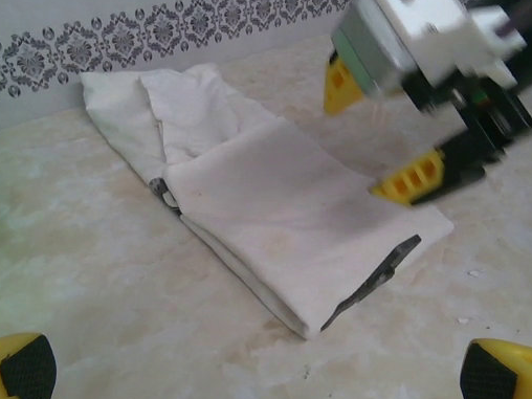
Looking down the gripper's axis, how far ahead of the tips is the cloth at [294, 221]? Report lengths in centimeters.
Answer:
25.7 cm
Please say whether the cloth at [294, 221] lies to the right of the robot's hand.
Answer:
Yes
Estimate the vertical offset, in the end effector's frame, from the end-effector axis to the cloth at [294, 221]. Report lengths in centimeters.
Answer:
Down by 10.2 cm
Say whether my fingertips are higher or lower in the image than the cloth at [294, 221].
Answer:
Lower
